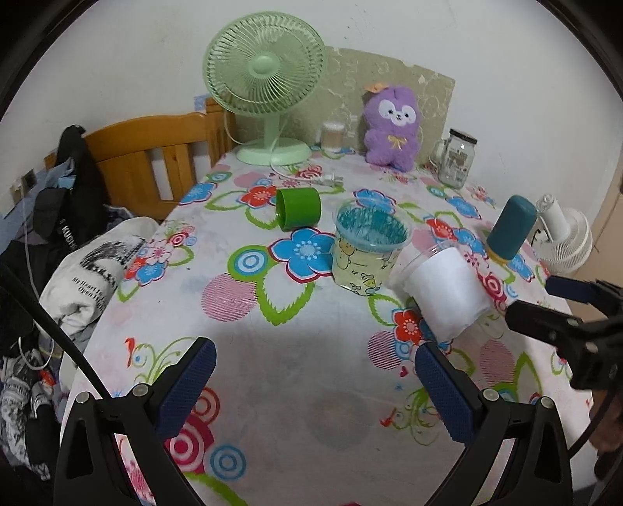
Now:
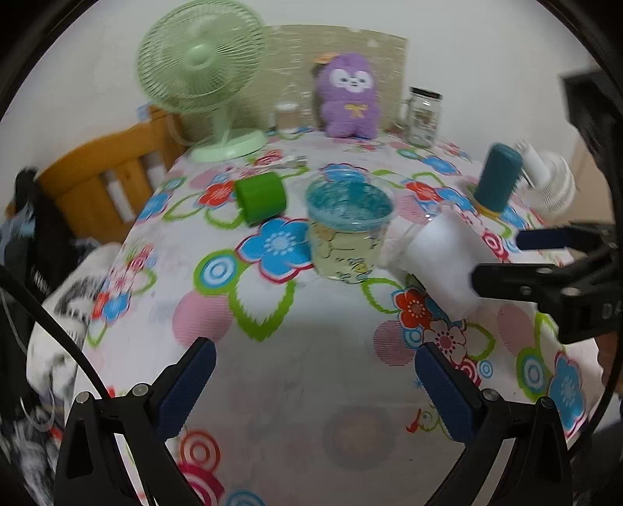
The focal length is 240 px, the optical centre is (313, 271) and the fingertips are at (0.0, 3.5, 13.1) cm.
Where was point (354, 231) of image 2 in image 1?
[370, 252]
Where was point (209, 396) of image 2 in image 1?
[223, 360]
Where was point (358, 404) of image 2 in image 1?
[345, 392]
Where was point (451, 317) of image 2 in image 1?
[439, 340]
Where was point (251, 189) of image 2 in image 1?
[290, 199]
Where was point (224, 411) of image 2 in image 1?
[232, 375]
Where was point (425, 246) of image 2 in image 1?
[426, 275]
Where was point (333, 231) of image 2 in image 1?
[353, 248]
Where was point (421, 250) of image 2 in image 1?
[422, 278]
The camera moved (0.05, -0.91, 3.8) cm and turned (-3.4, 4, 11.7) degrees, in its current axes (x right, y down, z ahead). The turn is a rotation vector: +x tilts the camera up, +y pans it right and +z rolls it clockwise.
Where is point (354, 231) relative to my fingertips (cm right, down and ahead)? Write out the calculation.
In image 1: (370, 252)
Lens distortion: small
Corrected for the turn = (370, 252) rotated by (3.4, -4, -11.7) degrees = (347, 229)
Parallax in x = 347 - 354 = -7 px, too small to triangulate
Depth ≈ 15.7 cm
Right of the camera = (x - centre x) * depth / focal length = (354 - 313) * 15.7 / 240 = 2.7 cm
Down from the camera = (y - centre y) * depth / focal length = (231 - 271) * 15.7 / 240 = -2.6 cm
From the fingertips = (right, down, depth) - fingertips = (2.7, -2.6, 15.7) - (0.0, 3.5, 13.1) = (2.7, -6.1, 2.6) cm
Between the fingers? no
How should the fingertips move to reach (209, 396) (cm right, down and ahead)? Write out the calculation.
In image 1: (223, 360)
Lens distortion: too large to triangulate
Depth ≈ 13.9 cm
Right of the camera ≈ -7.3 cm
Down from the camera ≈ 8.7 cm
From the fingertips = (right, down, depth) - fingertips = (-7.3, 8.7, 13.9) - (0.0, 3.5, 13.1) = (-7.3, 5.2, 0.8) cm
Between the fingers? no
